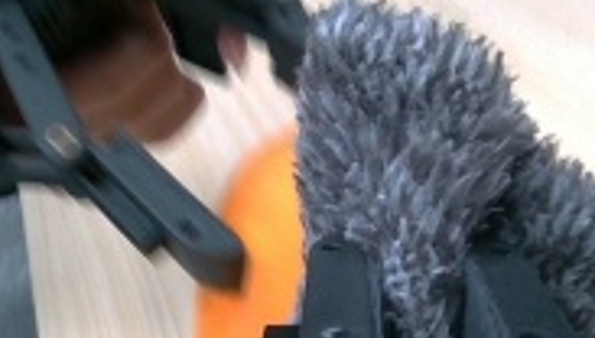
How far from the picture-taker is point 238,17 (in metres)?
0.192

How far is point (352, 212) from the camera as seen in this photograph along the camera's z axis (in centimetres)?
8.1

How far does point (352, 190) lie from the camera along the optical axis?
81 millimetres

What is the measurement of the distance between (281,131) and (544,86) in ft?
0.473

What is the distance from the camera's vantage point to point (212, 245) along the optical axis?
0.136m

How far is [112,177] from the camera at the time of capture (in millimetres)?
155

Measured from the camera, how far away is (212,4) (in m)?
0.194

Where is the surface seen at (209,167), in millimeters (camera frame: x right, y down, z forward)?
(-48, 0, 396)

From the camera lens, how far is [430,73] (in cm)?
7.9

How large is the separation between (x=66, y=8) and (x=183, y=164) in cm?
21.4

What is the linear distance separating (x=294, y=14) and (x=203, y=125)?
26.0cm

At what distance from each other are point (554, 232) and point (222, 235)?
0.068 m

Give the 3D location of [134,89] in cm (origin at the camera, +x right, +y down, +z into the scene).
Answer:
(-5.1, -2.5, 23.2)

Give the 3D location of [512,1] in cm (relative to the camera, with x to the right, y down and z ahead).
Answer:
(13.4, -10.4, 44.3)

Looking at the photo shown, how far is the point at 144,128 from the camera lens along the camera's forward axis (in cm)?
24.6

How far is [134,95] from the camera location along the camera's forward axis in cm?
23.4

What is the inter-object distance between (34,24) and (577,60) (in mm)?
288

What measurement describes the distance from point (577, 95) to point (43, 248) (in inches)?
11.31
